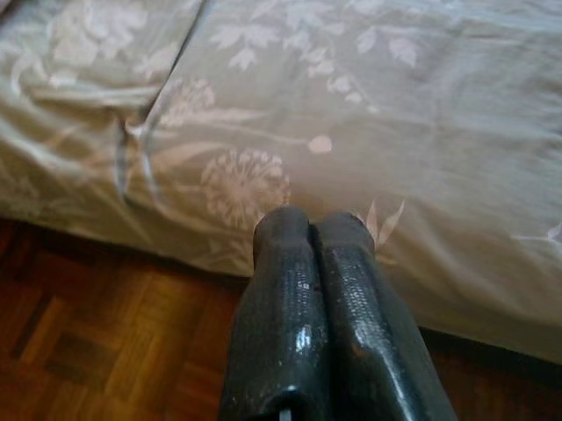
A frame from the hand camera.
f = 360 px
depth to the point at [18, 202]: 441mm.
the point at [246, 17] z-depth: 405mm.
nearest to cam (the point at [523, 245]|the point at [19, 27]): The point at [523, 245].
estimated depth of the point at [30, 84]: 372mm.
